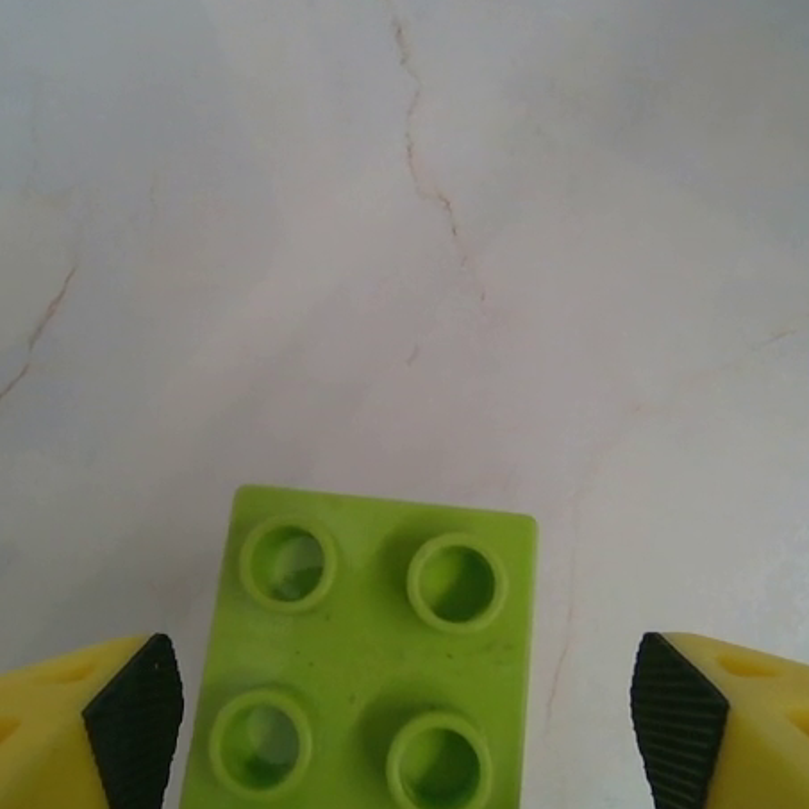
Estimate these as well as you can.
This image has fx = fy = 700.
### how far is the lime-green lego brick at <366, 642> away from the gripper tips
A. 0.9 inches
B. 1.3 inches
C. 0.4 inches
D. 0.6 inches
B

